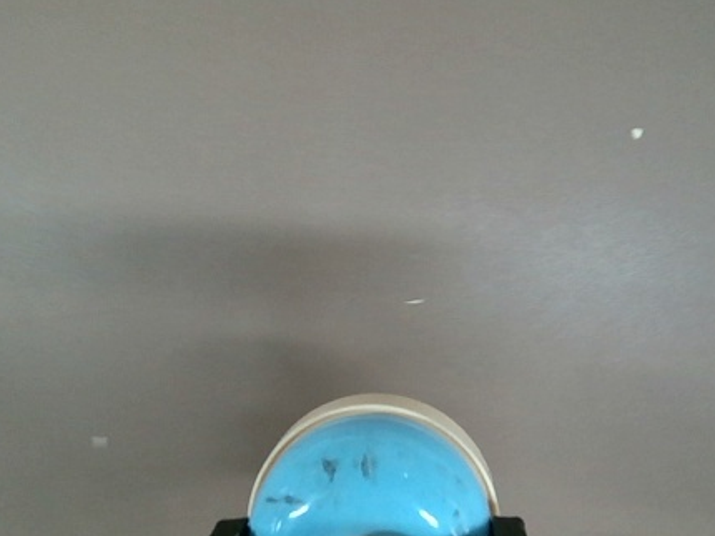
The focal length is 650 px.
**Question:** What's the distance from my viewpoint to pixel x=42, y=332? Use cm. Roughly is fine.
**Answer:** 32 centimeters

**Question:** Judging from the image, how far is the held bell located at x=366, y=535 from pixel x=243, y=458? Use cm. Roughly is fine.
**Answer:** 19 centimeters

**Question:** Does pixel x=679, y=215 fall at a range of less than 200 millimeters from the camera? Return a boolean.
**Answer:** false

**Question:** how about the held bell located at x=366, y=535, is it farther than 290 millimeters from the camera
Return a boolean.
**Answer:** false

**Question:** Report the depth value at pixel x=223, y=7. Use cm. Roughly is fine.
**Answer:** 31 centimeters

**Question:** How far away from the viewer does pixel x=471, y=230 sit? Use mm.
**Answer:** 297 millimeters

